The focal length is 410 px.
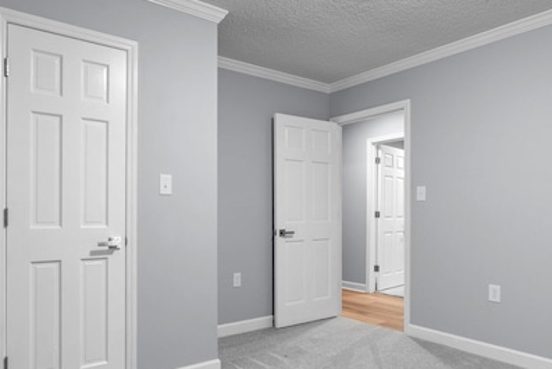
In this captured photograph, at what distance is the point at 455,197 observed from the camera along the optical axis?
350 centimetres

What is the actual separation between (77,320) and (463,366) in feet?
8.56

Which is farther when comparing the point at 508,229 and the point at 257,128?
the point at 257,128

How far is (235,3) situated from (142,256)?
1741 mm

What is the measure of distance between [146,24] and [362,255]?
4.23 metres

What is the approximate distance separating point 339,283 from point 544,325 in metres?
1.89

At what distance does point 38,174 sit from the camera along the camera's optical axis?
6.84 feet

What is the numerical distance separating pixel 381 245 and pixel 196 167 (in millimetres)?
3837

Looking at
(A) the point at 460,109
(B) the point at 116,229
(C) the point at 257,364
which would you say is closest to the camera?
(B) the point at 116,229

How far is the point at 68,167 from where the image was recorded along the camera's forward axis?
2183 mm

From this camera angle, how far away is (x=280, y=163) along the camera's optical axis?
157 inches

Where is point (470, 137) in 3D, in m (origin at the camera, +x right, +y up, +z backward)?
(1.53, 0.36, -3.43)

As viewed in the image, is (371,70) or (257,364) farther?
(371,70)

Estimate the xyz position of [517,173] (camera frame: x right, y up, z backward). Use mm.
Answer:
(1739, 68, -3149)

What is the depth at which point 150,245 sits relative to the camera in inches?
96.8

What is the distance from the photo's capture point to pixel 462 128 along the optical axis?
3.49 m

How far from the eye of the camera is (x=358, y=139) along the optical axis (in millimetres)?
5960

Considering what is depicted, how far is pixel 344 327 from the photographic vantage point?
3910mm

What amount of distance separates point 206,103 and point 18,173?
123 centimetres

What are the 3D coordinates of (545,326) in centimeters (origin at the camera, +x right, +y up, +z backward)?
(185, -99, -292)

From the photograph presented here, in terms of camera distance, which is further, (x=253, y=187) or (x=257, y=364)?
(x=253, y=187)

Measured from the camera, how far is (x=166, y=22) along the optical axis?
2.65 metres

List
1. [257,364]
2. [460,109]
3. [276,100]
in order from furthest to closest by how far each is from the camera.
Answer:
[276,100], [460,109], [257,364]
